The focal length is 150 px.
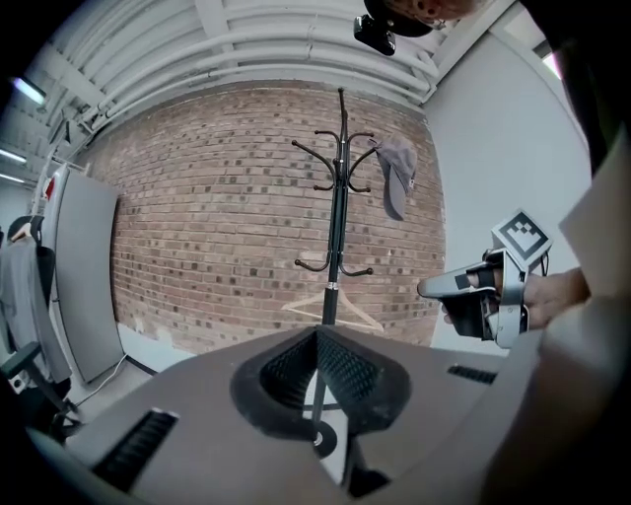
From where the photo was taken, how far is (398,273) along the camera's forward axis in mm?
911

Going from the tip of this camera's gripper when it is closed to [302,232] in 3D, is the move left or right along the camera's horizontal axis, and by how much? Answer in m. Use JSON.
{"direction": "left", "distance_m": 0.085}

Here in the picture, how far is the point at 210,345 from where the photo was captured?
29.52 inches

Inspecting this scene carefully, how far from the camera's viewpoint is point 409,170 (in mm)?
352

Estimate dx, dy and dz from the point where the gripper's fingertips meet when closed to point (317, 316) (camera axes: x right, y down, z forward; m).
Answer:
(0.005, 0.327, 0.731)

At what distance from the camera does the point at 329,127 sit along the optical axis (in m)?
0.885

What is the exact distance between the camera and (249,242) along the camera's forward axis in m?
0.808

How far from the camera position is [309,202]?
853 mm

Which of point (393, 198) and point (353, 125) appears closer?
point (393, 198)

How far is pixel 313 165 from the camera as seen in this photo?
863 millimetres

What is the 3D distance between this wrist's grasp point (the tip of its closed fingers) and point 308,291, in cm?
74.9

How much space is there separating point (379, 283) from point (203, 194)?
4.096 feet

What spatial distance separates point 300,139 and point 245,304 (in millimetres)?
1102

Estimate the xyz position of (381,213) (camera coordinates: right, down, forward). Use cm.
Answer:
(42.3, -24.9, 90.5)

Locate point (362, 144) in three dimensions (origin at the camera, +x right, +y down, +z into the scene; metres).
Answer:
(0.333, -0.770, 0.907)

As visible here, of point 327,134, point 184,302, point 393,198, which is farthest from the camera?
point 327,134

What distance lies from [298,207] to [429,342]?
4.773 feet

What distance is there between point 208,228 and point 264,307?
22.83 inches

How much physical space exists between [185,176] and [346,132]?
1046mm

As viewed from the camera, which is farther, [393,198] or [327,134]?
[327,134]

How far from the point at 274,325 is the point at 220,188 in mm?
899

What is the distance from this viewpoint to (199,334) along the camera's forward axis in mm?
744

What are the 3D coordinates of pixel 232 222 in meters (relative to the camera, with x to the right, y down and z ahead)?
(-0.489, -0.173, 0.798)

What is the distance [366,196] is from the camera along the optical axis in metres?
0.896

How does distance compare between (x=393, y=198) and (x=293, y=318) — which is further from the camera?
(x=293, y=318)

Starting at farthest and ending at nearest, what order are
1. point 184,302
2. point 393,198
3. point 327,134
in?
1. point 327,134
2. point 184,302
3. point 393,198

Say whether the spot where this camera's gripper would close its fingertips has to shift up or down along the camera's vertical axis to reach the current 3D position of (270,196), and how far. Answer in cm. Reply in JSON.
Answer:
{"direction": "up", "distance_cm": 37.9}
